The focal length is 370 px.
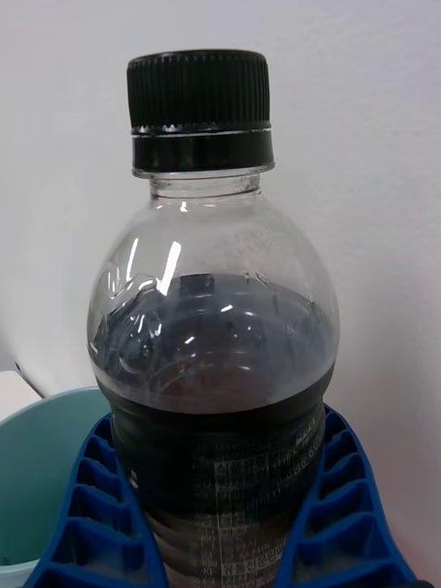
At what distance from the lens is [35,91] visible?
327mm

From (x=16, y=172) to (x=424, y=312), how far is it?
44.0 cm

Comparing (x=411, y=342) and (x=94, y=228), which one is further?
(x=94, y=228)

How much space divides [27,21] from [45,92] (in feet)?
0.170

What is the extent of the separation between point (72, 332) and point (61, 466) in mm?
174

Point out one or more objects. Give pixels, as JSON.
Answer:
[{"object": "bottle", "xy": [211, 367]}]

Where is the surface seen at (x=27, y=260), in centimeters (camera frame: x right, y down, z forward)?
(-26.4, -4.6, 50.0)

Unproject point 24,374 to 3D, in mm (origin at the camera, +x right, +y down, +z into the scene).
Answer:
(-407, 168, 758)

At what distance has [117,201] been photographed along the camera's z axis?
0.981 feet

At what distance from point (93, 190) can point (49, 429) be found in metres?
0.225

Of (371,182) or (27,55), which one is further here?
(27,55)

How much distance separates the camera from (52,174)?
14.14 inches

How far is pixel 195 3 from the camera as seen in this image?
7.51 inches

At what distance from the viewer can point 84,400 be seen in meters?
0.350

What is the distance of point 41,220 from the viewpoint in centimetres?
41.7

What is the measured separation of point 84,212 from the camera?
339 millimetres

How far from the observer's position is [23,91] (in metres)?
0.342

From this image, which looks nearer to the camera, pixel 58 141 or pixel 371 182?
pixel 371 182
